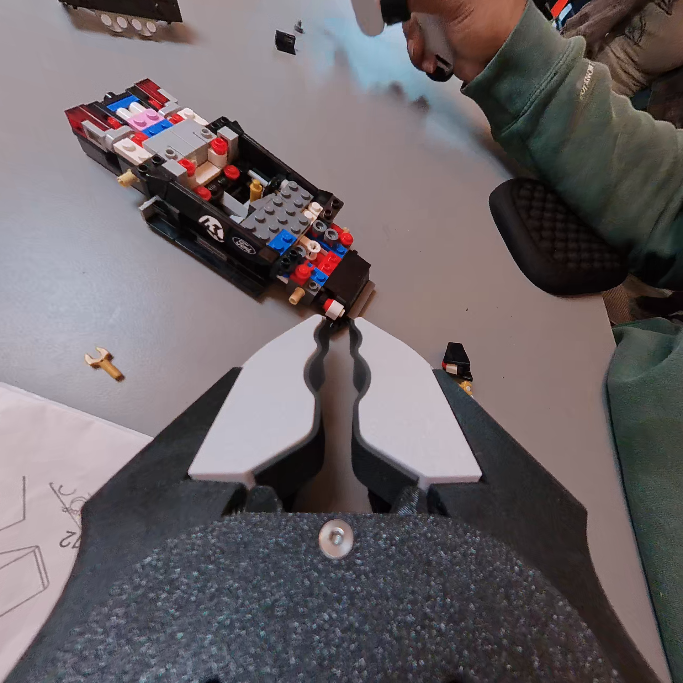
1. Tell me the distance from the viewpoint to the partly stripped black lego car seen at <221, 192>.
The depth is 15.4 cm.
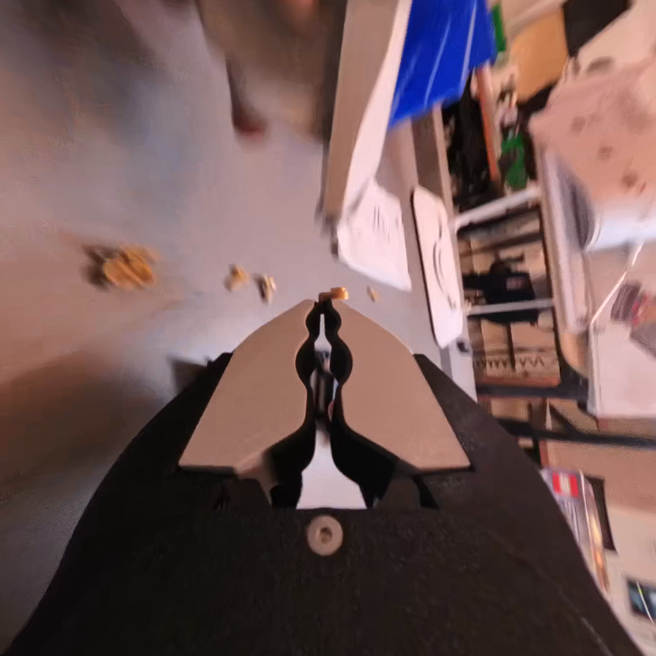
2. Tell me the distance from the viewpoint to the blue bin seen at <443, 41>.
The depth is 28.3 cm.
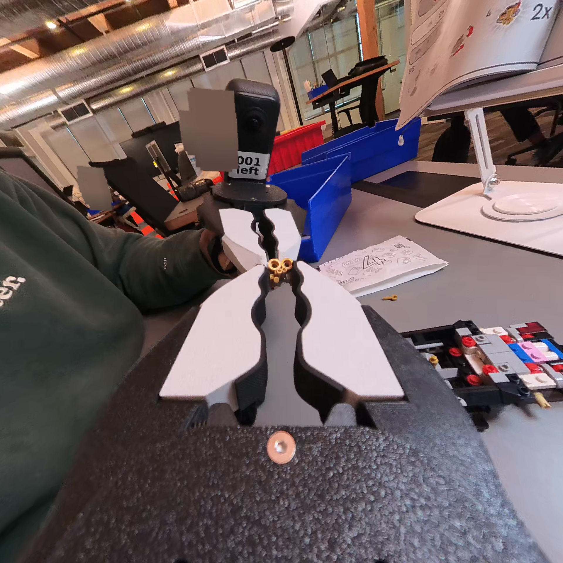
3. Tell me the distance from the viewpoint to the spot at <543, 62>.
The depth is 21.1 cm.
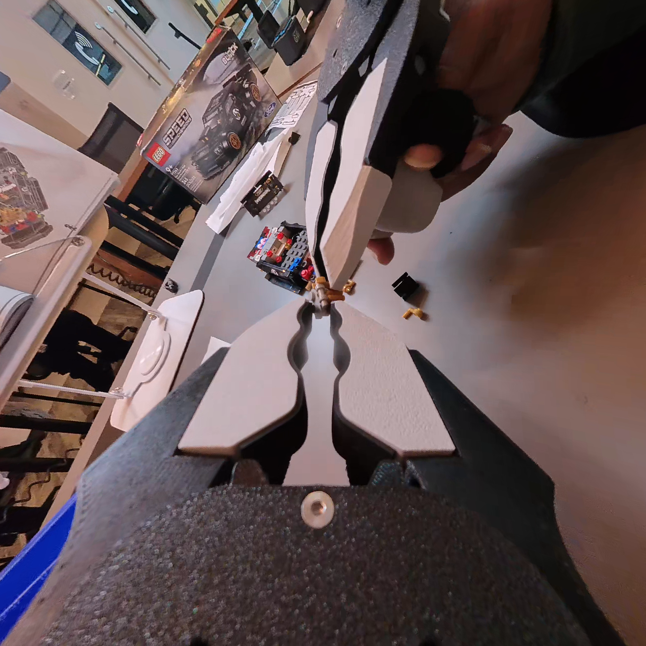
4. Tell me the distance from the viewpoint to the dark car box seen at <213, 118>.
The depth is 51.9 cm.
